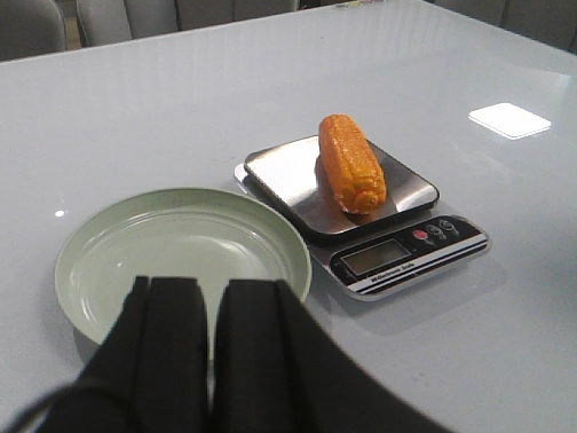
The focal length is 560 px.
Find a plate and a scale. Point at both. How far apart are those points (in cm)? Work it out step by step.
Plate: pixel (214, 236), depth ≈ 49.2 cm
Scale: pixel (377, 253), depth ≈ 45.1 cm
Offset across the image ≈ 13.1 cm
Depth offset = 49.2 - 45.1 = 4.1 cm
Distance = √(offset across the image² + depth offset²) = √(13.1² + 4.1²) = 13.7 cm
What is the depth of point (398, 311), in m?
0.434
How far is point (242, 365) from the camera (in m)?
0.089
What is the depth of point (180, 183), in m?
0.575
